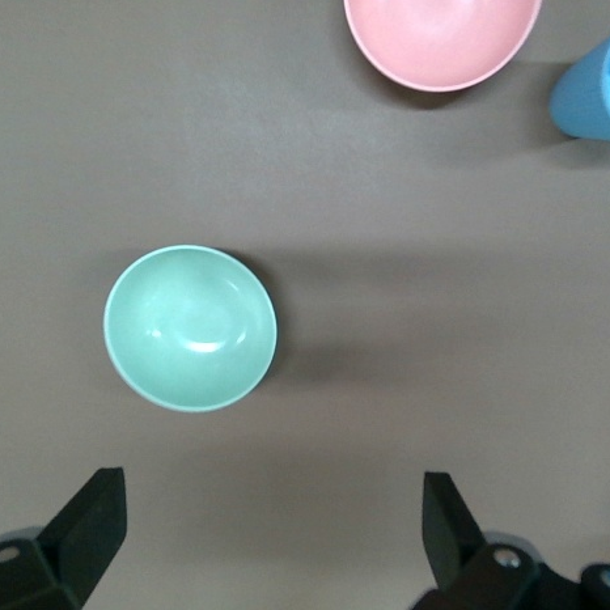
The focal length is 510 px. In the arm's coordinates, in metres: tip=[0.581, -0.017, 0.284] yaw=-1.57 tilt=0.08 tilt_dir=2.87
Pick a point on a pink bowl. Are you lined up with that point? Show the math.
Pink bowl: at (432, 34)
Spot straight below the gripper: (303, 305)
Offset right in the picture ~ 0.102 m
Offset up in the picture ~ 0.213 m
Picture right, in the arm's axes = (cos(yaw), sin(yaw)) = (cos(-1.57), sin(-1.57)) = (0.001, -1.000)
Picture up, in the arm's axes = (-sin(yaw), cos(yaw)) = (1.000, 0.001)
Move = offset right * picture right + offset up * picture up = 0.102 * (0.001, -1.000) + 0.213 * (1.000, 0.001) = (0.213, -0.102) m
Goal = tip + move = (0.581, -0.017) + (0.213, -0.102) = (0.794, -0.119) m
Distance to move = sqrt(0.213**2 + (-0.102)**2) = 0.236 m
Lined up (within 0.02 m)? 0.236 >= 0.02, so no
